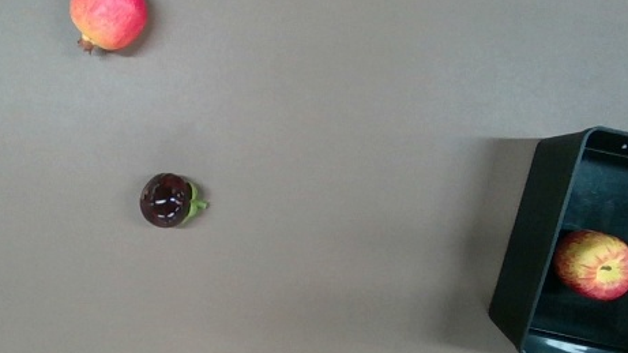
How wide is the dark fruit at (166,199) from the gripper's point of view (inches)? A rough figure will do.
3 inches
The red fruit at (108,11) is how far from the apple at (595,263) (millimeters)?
570 millimeters
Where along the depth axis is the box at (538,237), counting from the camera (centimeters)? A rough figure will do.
54 centimeters
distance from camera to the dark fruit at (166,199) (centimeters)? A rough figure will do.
58 centimeters
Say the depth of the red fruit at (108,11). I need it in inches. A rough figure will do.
21 inches
